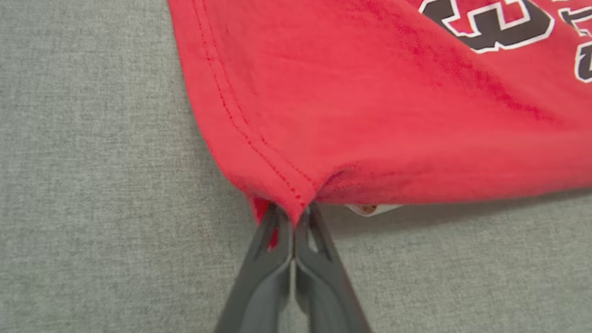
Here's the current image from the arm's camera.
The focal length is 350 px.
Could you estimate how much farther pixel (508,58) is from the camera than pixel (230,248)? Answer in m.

Roughly 0.074 m

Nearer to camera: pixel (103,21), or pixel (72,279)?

Pixel (72,279)

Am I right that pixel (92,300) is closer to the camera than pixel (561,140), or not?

Yes

